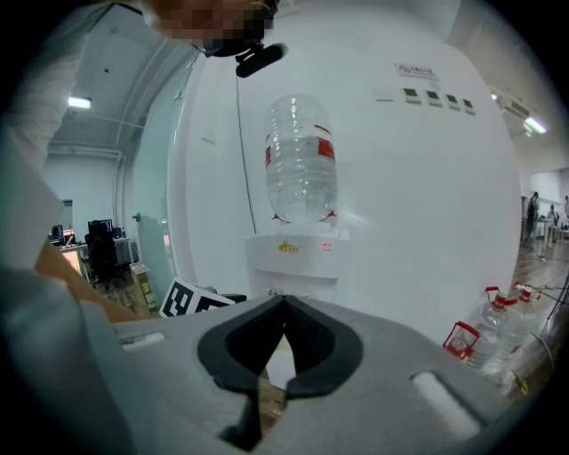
| range the surface at (212, 114) to the surface at (372, 159) | 105.1 cm |
| the surface at (280, 171) distance from viewpoint | 38.3 cm |
| proximity winner the surface at (212, 114) vs the surface at (275, 211) | The surface at (275, 211) |
